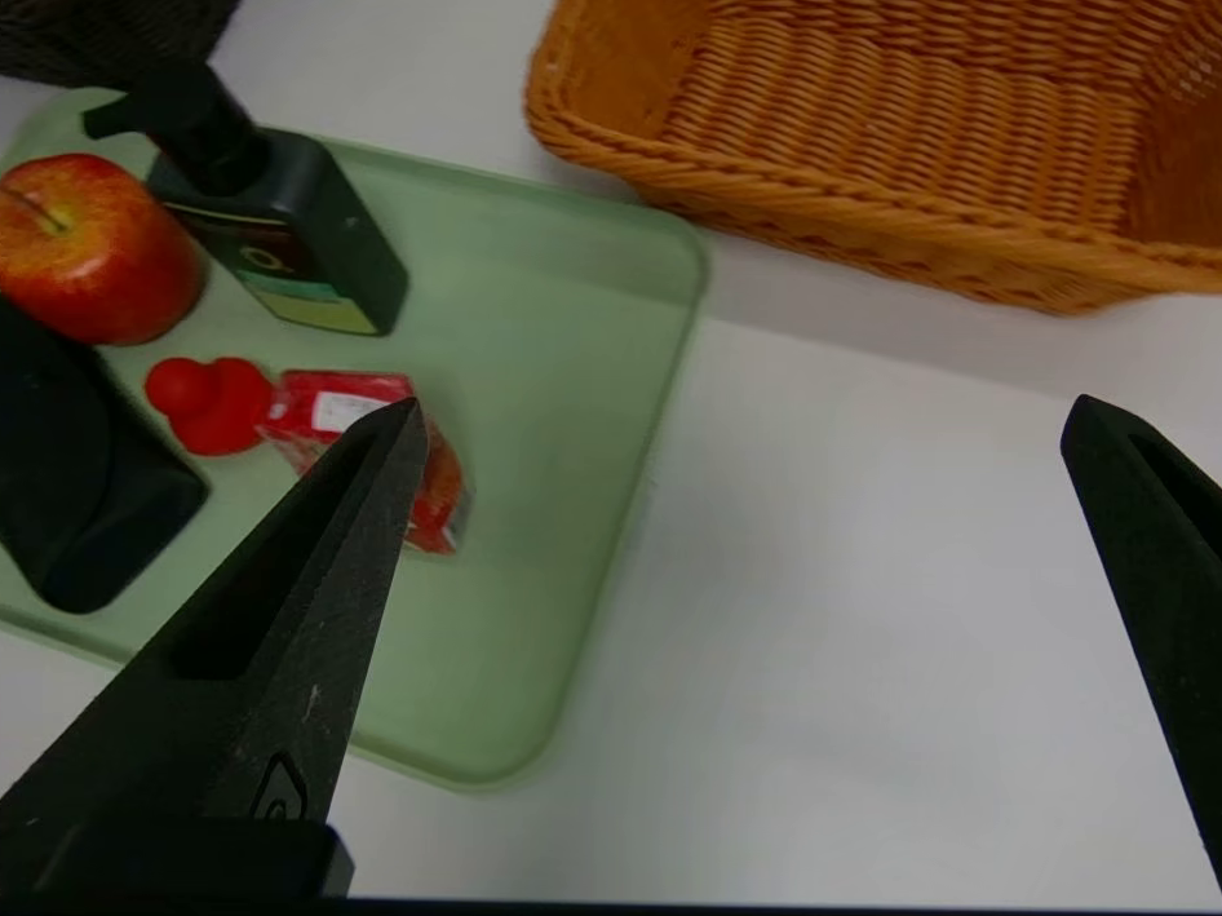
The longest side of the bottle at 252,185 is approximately 0.135 m.
